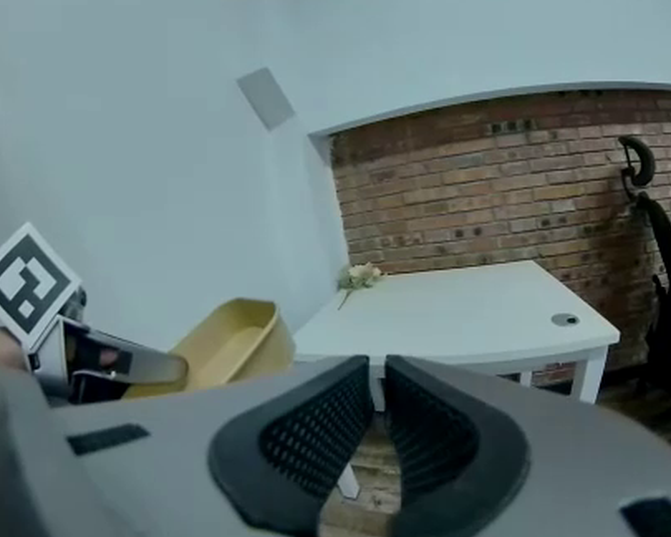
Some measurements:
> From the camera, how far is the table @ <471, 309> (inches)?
24.6
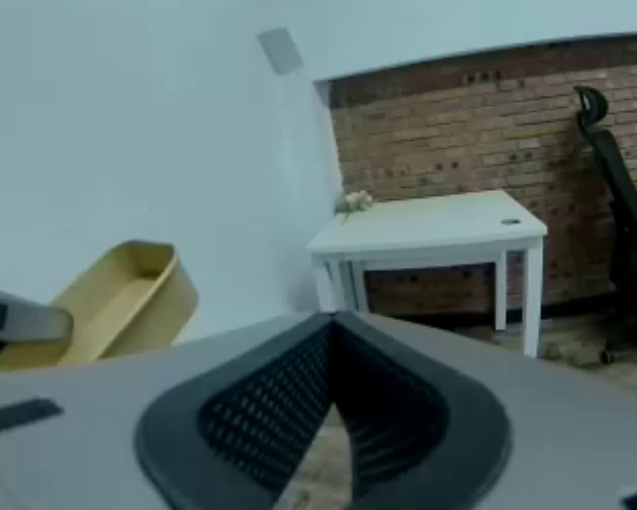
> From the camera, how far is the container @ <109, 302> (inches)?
10.7
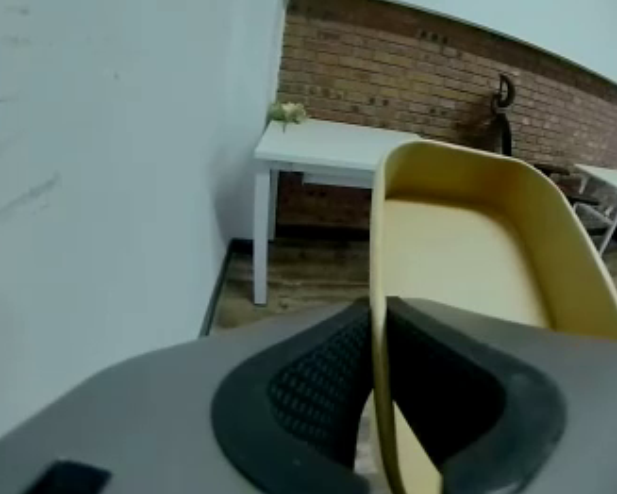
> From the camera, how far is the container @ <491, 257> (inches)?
5.8
